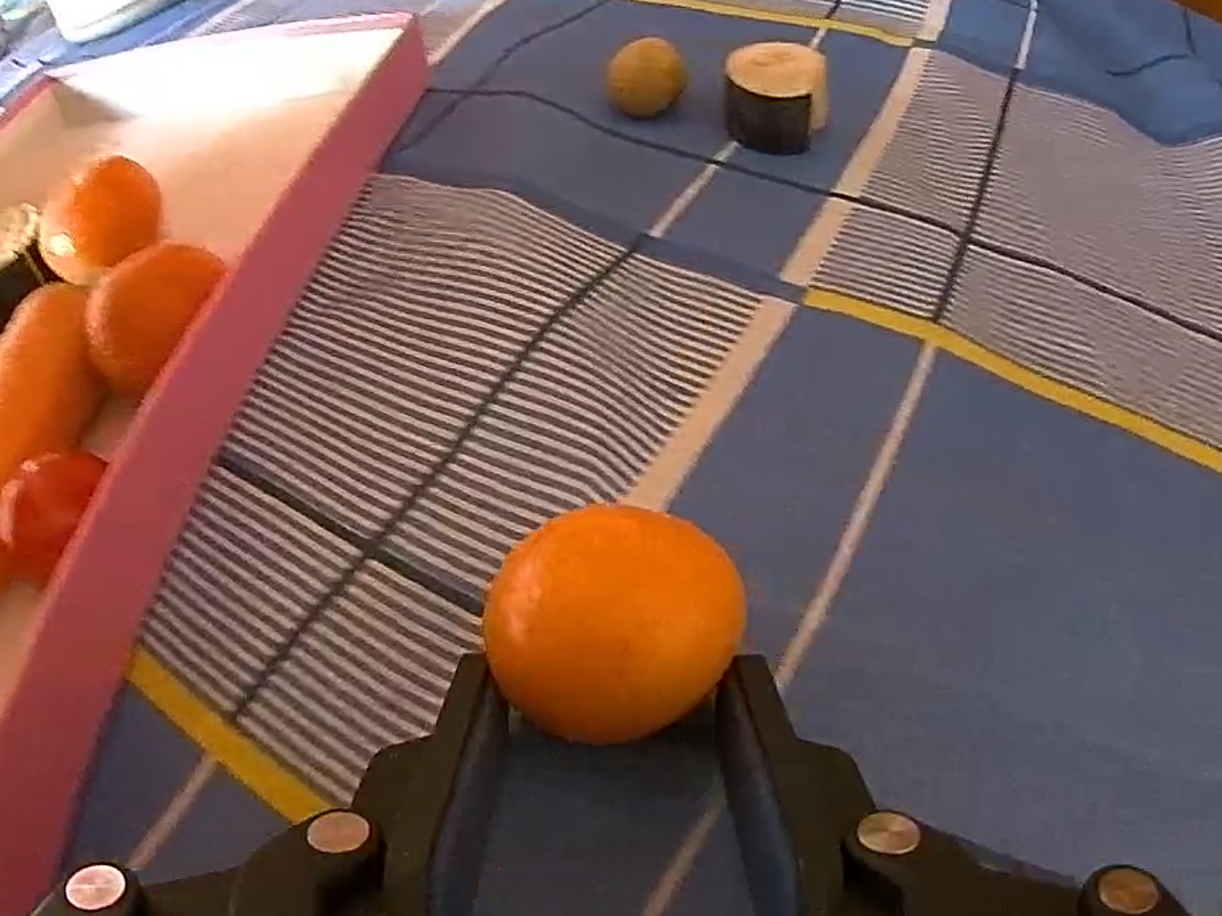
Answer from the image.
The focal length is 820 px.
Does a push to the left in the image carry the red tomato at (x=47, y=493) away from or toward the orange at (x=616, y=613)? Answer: Away from.
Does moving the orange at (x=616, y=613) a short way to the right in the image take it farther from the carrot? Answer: Yes.
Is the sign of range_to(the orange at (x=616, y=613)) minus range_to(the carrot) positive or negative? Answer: Negative.
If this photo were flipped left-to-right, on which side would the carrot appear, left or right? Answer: Right.
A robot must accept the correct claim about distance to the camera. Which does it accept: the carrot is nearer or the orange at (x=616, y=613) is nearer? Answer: The orange is nearer.
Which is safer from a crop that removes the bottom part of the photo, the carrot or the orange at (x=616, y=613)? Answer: The carrot.
